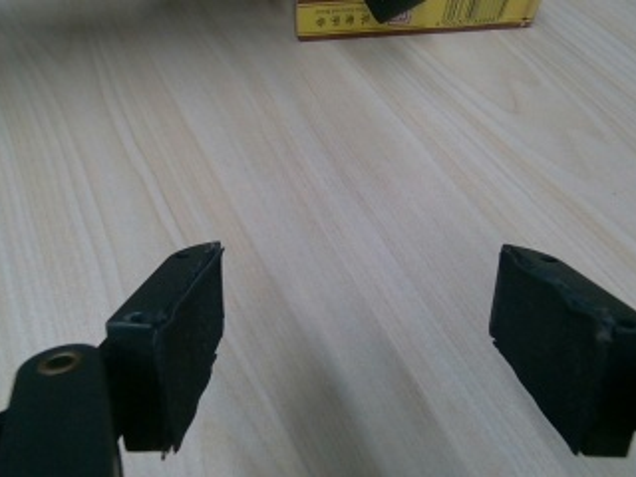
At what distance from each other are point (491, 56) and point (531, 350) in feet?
0.568

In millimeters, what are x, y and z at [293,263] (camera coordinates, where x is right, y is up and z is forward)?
(-9, -9, 153)

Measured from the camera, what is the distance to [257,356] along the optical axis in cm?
13.7

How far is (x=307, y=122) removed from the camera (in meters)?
0.187

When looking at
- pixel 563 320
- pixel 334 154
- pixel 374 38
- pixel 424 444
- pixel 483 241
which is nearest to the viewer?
pixel 563 320

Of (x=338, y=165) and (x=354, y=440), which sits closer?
(x=354, y=440)

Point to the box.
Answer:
(416,14)

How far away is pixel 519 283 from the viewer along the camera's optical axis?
87 millimetres

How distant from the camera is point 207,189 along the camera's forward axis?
0.169 metres

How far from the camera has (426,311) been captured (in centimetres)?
14.5

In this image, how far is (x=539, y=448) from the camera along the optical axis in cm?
12.4

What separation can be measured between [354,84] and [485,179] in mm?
74

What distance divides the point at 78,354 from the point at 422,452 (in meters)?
0.099

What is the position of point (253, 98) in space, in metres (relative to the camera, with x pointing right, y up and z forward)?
(-0.029, 0.063, 0.194)

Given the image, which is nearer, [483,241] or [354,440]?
[354,440]

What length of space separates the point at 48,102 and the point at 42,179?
0.045m

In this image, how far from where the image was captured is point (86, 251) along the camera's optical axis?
155 mm

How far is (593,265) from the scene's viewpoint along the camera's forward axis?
15.3cm
